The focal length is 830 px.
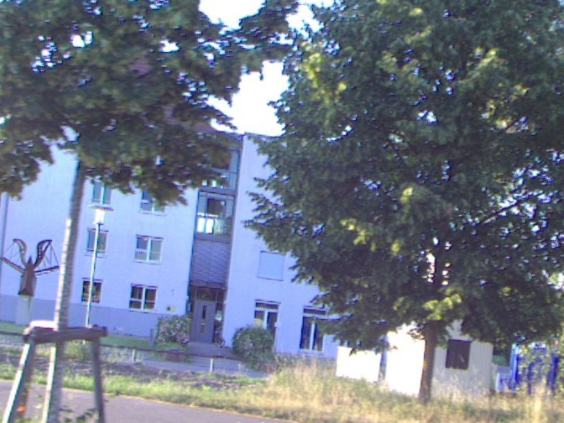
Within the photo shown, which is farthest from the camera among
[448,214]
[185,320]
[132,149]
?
[185,320]

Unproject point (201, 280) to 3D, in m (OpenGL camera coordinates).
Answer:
(-4.69, -3.92, -48.63)

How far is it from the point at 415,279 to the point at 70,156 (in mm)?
8166

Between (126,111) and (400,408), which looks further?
(400,408)

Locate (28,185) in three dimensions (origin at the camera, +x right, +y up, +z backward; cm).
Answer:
(-204, 19, -689)

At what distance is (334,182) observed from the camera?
42.6ft

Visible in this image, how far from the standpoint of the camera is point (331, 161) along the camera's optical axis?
516 inches

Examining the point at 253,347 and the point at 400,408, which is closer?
the point at 400,408

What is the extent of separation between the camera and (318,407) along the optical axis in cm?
1326

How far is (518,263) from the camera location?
13062 mm

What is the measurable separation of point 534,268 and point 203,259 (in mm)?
36830

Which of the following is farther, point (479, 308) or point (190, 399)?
point (190, 399)

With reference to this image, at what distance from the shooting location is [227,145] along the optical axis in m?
6.73

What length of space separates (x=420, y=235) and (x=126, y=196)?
258 inches

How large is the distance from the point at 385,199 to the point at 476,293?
2.62m

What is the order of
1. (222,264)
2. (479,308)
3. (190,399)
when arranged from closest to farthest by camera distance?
(479,308) < (190,399) < (222,264)

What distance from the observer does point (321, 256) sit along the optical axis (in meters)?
13.9

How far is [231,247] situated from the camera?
4896cm

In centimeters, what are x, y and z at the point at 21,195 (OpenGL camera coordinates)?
(-212, 11, -697)

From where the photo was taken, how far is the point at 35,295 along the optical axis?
46355 millimetres

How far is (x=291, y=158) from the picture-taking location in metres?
13.1

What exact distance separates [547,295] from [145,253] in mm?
36469

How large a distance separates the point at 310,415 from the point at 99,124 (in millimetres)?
7452
